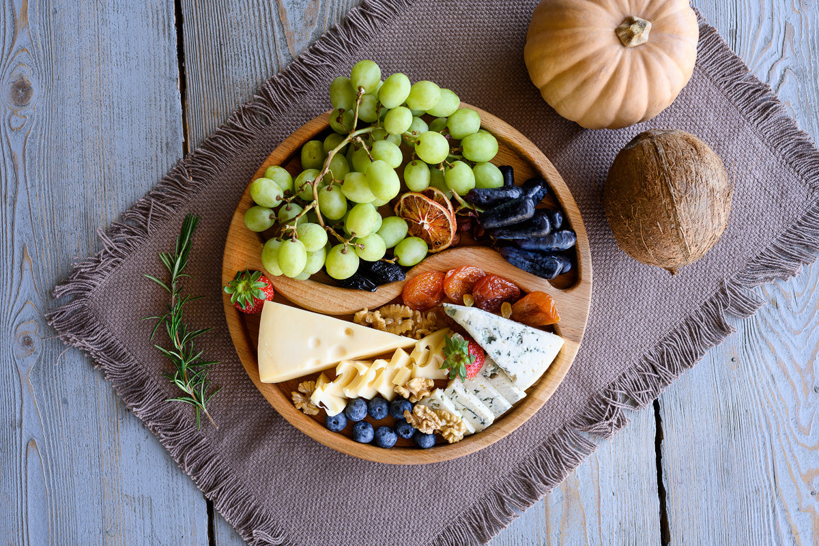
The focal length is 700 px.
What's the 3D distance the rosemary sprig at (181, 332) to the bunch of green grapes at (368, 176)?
About 22 cm.
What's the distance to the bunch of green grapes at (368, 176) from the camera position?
That's 51 cm.
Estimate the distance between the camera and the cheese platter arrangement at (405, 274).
It's about 57 cm away.
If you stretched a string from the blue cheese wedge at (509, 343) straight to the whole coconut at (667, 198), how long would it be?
~16 cm
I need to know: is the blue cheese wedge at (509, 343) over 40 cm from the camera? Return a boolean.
true
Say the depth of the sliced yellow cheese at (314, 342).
Depth: 55 cm.
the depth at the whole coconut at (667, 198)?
Estimated at 53 cm.
